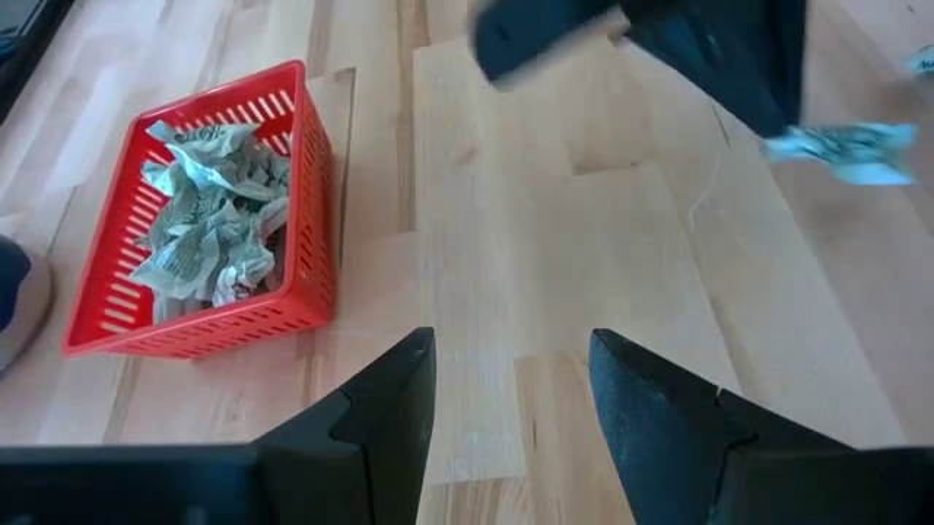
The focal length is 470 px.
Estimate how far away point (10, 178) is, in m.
0.384
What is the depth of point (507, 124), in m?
0.276
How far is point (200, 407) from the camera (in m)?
0.238
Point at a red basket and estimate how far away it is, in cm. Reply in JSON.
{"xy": [264, 312], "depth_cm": 20.2}
